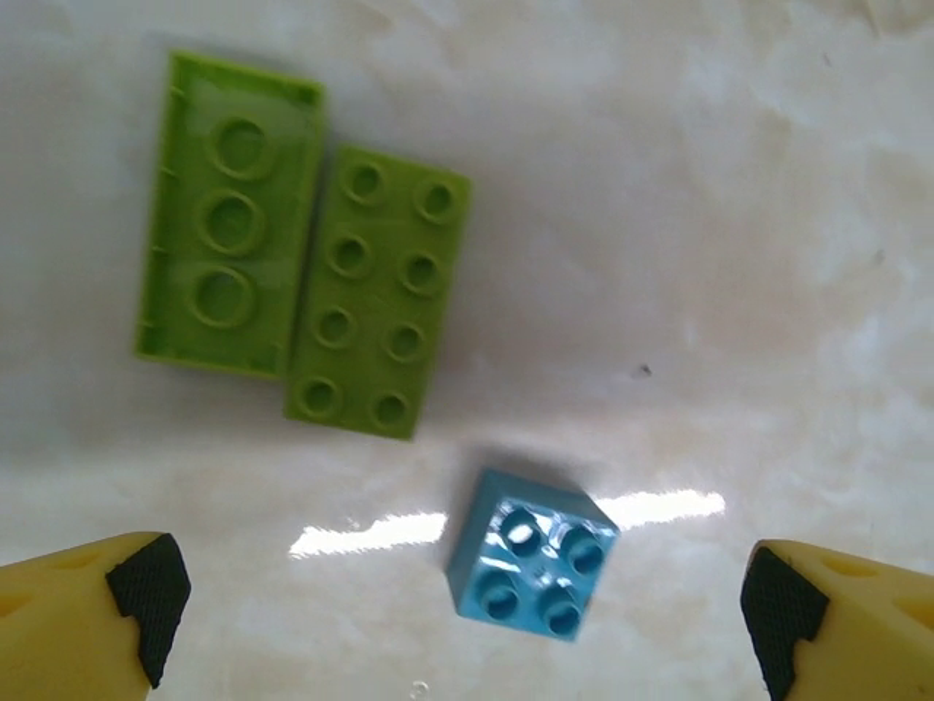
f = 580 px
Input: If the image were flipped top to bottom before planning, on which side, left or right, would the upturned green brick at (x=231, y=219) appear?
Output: left
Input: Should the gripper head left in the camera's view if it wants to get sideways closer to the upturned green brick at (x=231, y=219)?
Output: yes
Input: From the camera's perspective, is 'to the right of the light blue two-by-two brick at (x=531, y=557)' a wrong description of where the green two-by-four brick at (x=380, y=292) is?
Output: yes
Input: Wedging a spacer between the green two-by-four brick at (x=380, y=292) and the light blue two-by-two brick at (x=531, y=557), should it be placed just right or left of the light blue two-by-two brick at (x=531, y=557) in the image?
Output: left
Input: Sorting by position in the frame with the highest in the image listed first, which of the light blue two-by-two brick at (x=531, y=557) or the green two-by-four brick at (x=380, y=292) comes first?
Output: the green two-by-four brick
